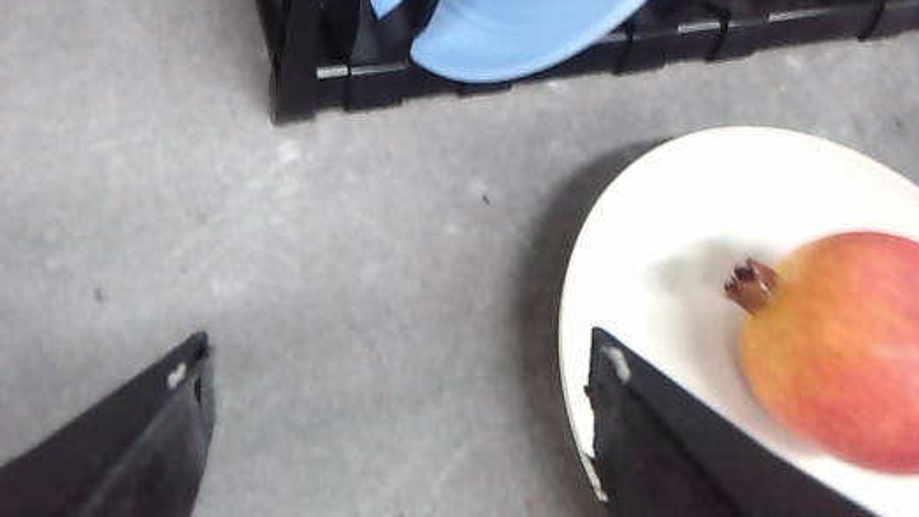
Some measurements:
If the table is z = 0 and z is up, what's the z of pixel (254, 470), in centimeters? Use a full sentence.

Measured up from the table, pixel (254, 470) is at 0.0 cm.

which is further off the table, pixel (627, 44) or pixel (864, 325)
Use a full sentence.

Of pixel (627, 44) and pixel (864, 325), pixel (864, 325) is higher.

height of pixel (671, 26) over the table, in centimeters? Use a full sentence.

Pixel (671, 26) is 2.5 cm above the table.

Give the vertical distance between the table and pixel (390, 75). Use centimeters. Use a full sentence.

Relative to the table, the height of pixel (390, 75) is 2.0 cm.

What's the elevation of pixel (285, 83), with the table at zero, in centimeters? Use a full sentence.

Measured up from the table, pixel (285, 83) is at 2.4 cm.

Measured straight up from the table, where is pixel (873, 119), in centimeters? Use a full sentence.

Relative to the table, the height of pixel (873, 119) is 0.0 cm.

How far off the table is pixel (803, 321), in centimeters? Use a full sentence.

Relative to the table, the height of pixel (803, 321) is 6.2 cm.

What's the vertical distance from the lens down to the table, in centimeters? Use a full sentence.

The camera is 27.5 cm above the table.

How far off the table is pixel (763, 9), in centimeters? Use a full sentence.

Pixel (763, 9) is 2.5 cm above the table.

